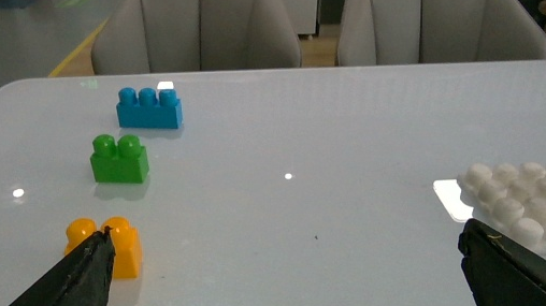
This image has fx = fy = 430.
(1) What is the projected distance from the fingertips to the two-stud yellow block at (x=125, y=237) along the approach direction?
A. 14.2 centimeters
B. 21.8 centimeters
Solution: B.
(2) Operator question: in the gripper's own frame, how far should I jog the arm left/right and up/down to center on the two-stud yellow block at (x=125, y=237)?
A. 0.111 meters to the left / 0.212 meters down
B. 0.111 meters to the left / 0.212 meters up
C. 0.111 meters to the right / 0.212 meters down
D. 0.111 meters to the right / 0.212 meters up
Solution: A.
